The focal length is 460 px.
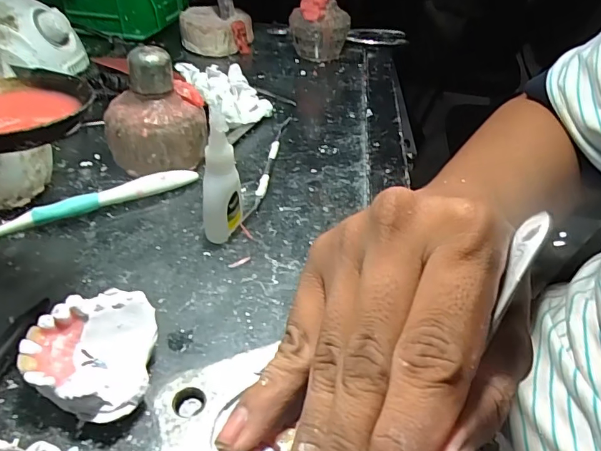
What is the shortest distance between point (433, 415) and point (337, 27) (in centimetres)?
52.2

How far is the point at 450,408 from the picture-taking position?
0.126 m

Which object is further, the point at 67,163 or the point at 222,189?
the point at 67,163

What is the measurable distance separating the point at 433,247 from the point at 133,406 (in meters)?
0.145

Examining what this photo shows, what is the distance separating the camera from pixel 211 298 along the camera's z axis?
0.872 feet

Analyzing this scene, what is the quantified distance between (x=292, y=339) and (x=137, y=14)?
547 mm

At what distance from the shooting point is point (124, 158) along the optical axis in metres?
0.349

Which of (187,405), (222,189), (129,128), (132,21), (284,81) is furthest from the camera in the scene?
(132,21)

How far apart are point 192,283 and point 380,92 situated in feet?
1.123

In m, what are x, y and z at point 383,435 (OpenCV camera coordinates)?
(0.023, 0.058, 0.128)

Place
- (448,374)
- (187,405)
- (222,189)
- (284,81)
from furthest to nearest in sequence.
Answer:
1. (284,81)
2. (222,189)
3. (187,405)
4. (448,374)

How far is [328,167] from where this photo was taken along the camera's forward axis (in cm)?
38.4

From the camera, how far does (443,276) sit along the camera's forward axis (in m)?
0.143

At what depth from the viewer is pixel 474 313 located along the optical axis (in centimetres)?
13.7

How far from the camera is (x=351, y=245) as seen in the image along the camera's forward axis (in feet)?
0.555

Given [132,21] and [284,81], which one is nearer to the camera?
[284,81]

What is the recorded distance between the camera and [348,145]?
0.416 m

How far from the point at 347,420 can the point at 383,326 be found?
0.030 m

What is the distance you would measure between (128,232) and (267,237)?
0.301 feet

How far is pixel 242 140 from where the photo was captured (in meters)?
0.411

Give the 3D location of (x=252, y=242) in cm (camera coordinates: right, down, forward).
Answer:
(-3.2, 1.1, 30.6)

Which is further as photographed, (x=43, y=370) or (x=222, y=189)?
(x=222, y=189)

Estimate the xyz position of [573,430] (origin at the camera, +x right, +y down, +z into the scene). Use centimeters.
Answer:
(14.2, 10.7, 24.1)
